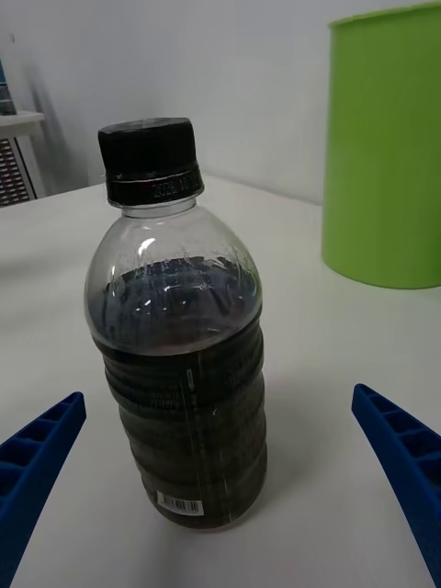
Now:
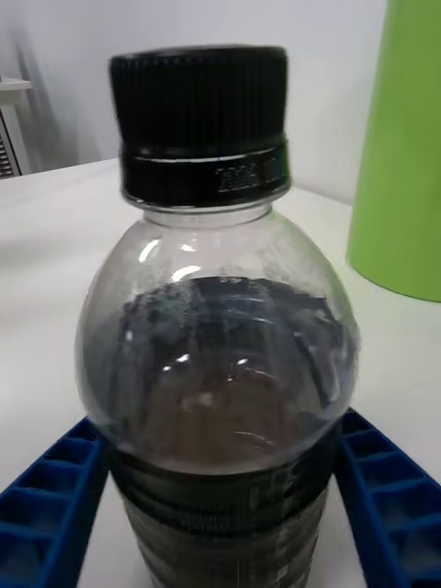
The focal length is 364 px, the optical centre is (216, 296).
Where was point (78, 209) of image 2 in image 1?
[87, 226]
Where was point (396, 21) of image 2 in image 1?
[336, 56]
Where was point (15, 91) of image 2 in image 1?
[30, 123]
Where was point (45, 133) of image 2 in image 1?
[58, 159]
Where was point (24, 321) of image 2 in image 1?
[42, 318]
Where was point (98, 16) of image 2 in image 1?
[103, 52]
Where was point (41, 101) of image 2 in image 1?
[53, 129]
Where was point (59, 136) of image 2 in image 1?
[70, 161]
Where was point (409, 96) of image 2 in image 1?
[352, 115]
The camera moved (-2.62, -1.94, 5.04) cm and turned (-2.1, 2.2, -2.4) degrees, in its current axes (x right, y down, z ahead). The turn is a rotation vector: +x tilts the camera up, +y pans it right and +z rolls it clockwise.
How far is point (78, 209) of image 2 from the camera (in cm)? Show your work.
Same point in image 1: (87, 226)
Lens distortion: small
Without the rotation = (87, 226) rotated by (2.1, -2.2, 2.4) degrees = (73, 205)
Disparity in x = 73 - 78 = -5 px, too small to triangulate
Estimated depth ≈ 51.9 cm
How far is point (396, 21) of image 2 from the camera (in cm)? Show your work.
Same point in image 1: (336, 56)
Lens distortion: too large to triangulate
Estimated depth ≈ 24.6 cm
